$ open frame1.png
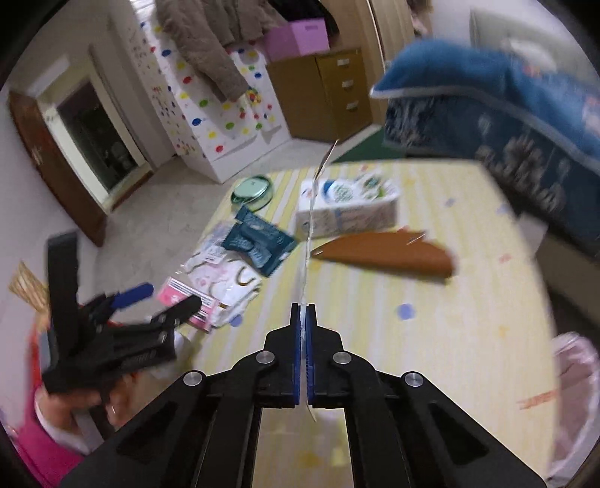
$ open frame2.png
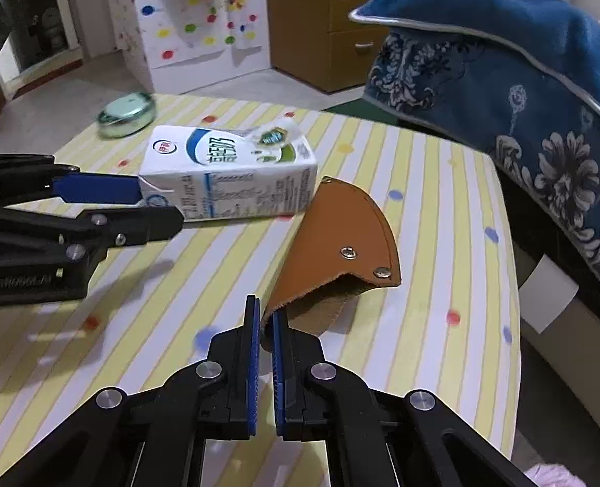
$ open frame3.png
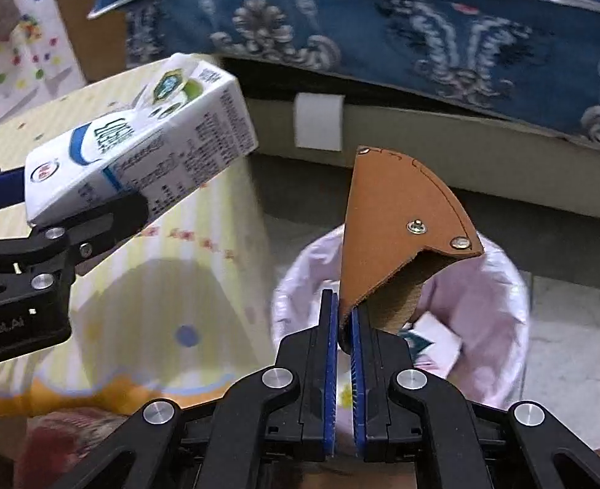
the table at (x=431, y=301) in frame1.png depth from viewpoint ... 18.6 cm
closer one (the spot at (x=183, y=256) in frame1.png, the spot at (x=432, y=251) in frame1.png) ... the spot at (x=432, y=251) in frame1.png
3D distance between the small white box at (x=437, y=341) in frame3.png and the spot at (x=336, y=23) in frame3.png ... 45.9 cm
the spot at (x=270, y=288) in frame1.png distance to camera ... 24.3 cm
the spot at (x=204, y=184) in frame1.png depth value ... 146.7 cm
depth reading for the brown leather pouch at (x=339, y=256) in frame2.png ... 14.3 cm
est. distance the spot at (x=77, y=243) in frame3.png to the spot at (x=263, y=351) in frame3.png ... 21.8 cm
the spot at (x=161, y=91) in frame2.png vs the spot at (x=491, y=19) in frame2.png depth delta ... 99.6 cm
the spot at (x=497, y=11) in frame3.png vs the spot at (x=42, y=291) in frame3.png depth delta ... 26.4 cm
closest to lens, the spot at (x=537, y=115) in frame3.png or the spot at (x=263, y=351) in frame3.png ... the spot at (x=263, y=351) in frame3.png
